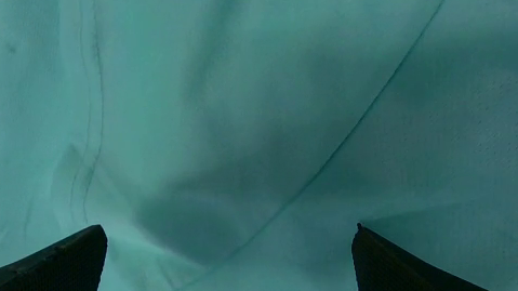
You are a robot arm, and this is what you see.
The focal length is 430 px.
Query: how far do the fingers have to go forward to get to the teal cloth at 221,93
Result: Around 3.7 cm to go.
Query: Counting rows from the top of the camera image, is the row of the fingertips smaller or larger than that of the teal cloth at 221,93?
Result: The row number is larger for the fingertips.
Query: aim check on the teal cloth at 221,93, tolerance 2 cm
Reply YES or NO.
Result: NO.
